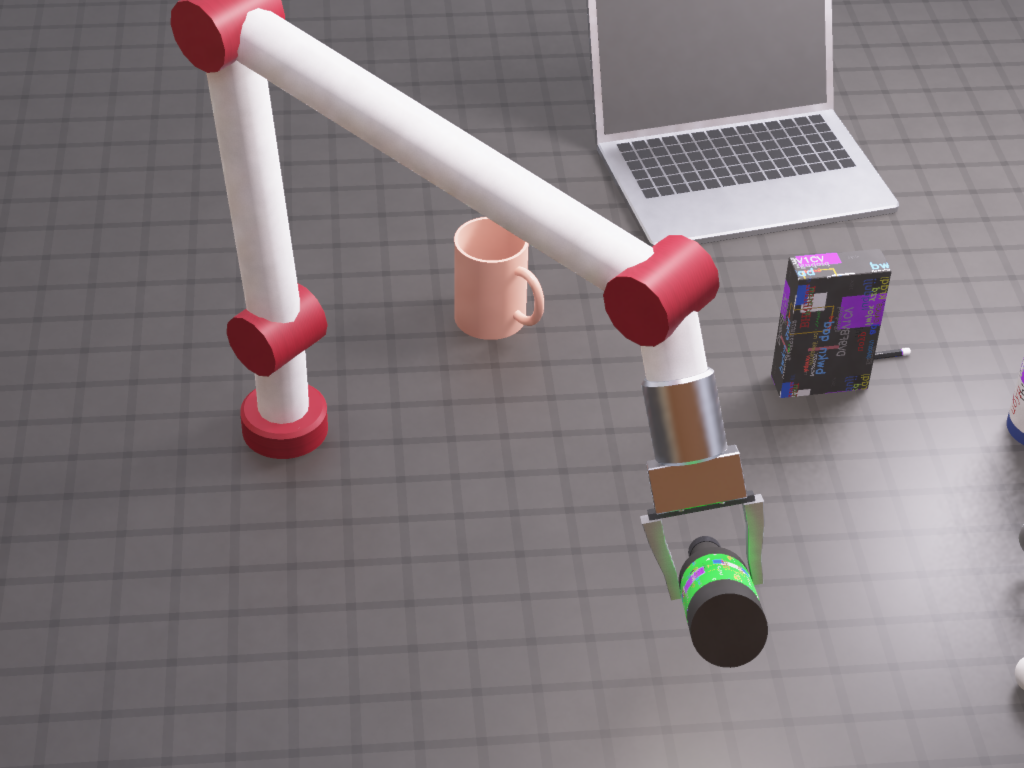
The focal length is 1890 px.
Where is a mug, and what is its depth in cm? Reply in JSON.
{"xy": [492, 281], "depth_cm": 195.8}
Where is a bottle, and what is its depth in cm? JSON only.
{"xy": [721, 605], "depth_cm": 145.9}
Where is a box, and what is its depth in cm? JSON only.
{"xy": [829, 322], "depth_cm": 189.2}
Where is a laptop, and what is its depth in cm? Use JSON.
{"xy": [725, 118], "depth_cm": 229.4}
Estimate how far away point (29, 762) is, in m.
1.596
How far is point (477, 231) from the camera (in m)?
2.003
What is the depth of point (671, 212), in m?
2.164
